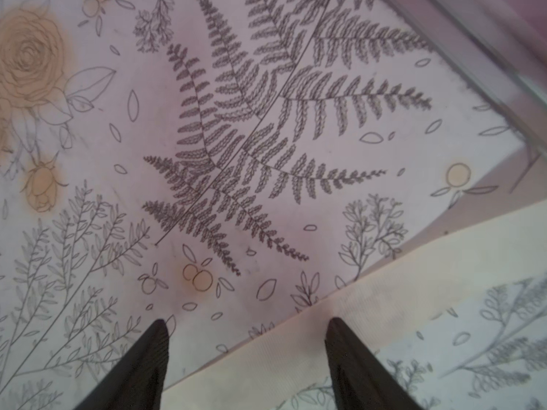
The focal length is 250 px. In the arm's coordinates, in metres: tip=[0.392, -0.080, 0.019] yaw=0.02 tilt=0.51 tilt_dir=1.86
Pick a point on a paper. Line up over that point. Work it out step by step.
Paper: pixel (133, 158)
Where the gripper would land: (247, 324)
Offset right in the image ≈ -0.050 m
Offset up in the image ≈ 0.065 m
Image right, in the arm's axes = (cos(yaw), sin(yaw)) = (cos(0.02), sin(0.02)) = (1.000, 0.020)
Image up, in the arm's axes = (-sin(yaw), cos(yaw)) = (-0.020, 1.000)
Move = offset right × image right + offset up × image up = -0.050 × (1.000, 0.020) + 0.065 × (-0.020, 1.000) = (-0.051, 0.064) m
Target = tip + move = (0.392, -0.080) + (-0.051, 0.064) = (0.341, -0.016) m
Length of the move = √((-0.051)² + 0.064²) = 0.082 m
Lined up before moving (within 0.02 m)? 0.082 ≥ 0.02, so no
